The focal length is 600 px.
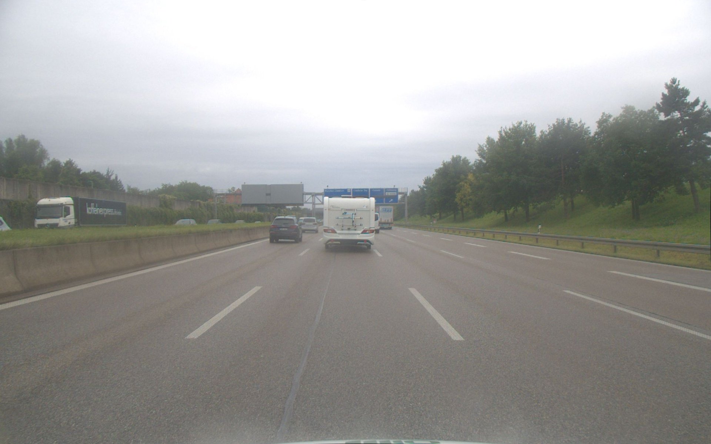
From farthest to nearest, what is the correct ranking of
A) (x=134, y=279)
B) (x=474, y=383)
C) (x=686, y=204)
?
(x=686, y=204), (x=134, y=279), (x=474, y=383)

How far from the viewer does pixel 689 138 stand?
43646 mm

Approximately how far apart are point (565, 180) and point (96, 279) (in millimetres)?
62676

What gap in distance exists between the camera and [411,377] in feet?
19.5

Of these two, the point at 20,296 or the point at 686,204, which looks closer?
the point at 20,296

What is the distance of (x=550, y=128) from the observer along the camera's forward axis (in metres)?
75.4

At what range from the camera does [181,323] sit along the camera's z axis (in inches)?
343

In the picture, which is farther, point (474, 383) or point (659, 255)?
point (659, 255)

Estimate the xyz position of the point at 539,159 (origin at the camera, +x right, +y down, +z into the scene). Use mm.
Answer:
(23017, -7290, 77264)

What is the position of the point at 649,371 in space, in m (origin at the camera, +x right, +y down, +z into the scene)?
(3.00, 1.52, 6.22)

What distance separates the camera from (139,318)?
923 centimetres

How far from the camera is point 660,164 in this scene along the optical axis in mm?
45255

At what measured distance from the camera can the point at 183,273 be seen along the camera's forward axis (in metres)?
16.7

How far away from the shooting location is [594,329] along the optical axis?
28.5ft

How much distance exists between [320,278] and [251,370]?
9942 mm

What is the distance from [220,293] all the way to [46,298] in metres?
3.20

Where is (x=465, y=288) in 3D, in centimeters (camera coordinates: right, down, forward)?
(239, 154, 1373)

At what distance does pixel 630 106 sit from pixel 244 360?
54333 millimetres

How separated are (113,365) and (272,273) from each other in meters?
10.7

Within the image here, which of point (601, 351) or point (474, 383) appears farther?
point (601, 351)

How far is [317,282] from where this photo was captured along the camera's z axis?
15.0m

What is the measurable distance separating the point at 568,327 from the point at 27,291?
1012 centimetres

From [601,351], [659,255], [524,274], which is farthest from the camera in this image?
[659,255]
